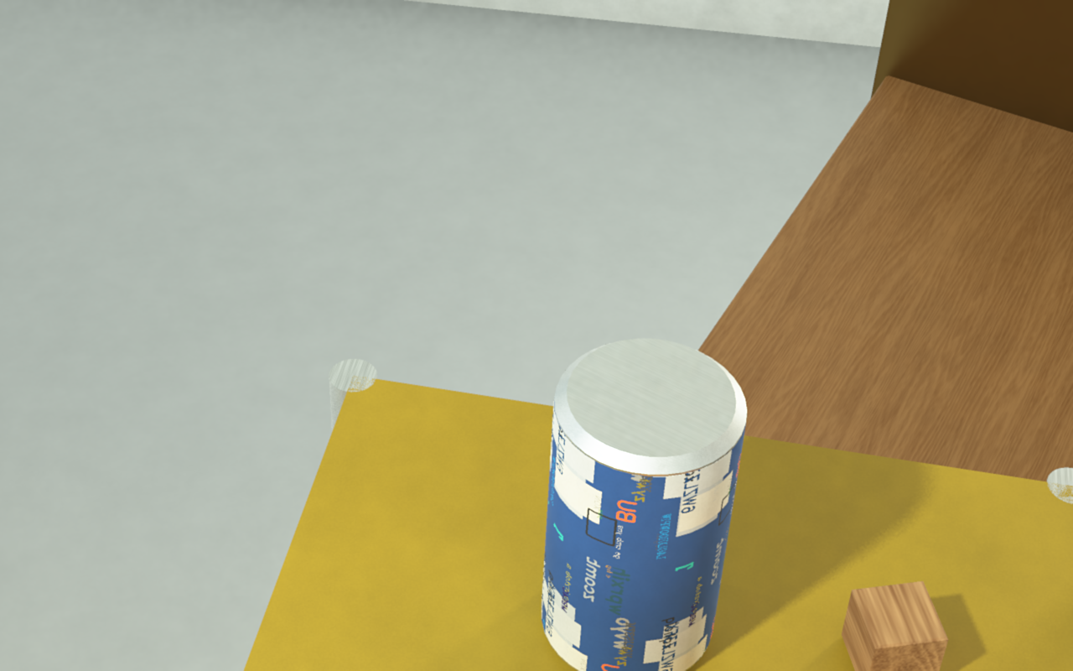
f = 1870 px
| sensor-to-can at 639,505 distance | 63 centimeters |
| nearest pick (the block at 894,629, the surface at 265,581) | the block at 894,629 |
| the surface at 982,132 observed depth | 162 centimeters |
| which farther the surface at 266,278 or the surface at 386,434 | the surface at 266,278 |
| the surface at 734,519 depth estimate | 76 centimeters |
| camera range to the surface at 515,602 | 72 centimeters |
